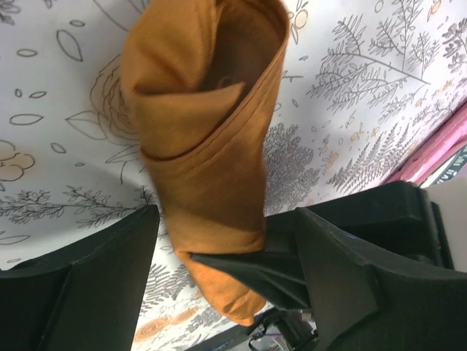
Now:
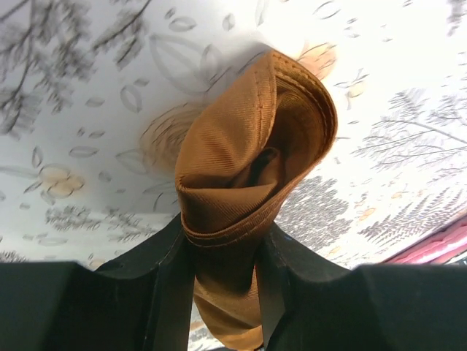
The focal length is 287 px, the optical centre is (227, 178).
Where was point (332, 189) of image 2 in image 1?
[295, 136]
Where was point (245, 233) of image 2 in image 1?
moved
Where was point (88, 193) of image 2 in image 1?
[43, 171]
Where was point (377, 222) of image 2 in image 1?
[342, 168]
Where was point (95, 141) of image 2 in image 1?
[38, 104]
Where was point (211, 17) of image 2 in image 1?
out of view
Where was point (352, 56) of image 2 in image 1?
out of view
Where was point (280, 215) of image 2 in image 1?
hidden
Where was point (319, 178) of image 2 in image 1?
[282, 125]
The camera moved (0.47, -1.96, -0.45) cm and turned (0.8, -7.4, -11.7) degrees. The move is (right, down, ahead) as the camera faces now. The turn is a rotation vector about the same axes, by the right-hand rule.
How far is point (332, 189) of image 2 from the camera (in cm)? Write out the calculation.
Match in image 1: (295, 136)
Lens distortion: small
With the camera's turn undone = (295, 136) rotated by (-0.8, 7.4, 11.7) degrees = (342, 158)
Parallax in y = 158 − 189 = -31 px
Pixels from centre = 158 − 178 = -20 px
Depth = (focal length × move down − pixels from centre × move ahead) / parallax = (287 × (-1.96) − (-20) × (-0.45)) / (-31) = (-562.52 − 9) / (-31) = -571.52 / (-31) = 18.4 cm
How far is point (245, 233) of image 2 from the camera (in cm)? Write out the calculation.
Match in image 1: it moved, so can't triangulate
Depth ≈ 10.5 cm
